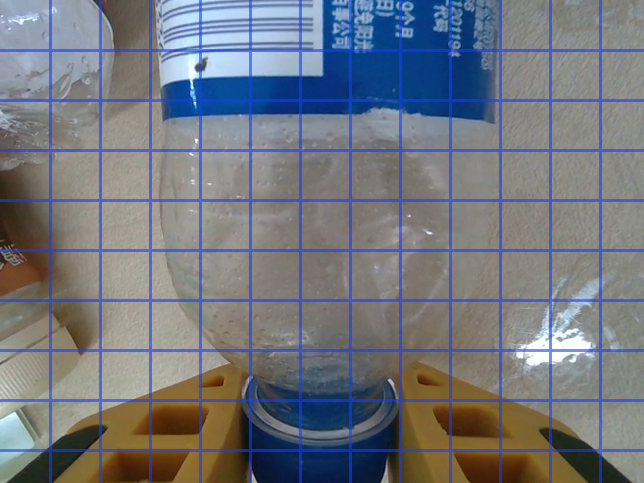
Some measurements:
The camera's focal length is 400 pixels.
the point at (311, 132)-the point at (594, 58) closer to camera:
The point at (311, 132).
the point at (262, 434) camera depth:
7.0 centimetres.
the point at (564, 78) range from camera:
8.8 centimetres.
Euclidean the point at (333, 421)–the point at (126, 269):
8.4 centimetres.
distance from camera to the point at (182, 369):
12.1 centimetres.
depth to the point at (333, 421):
6.9 centimetres.
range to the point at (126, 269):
12.1 centimetres.
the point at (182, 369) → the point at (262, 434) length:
6.0 centimetres.
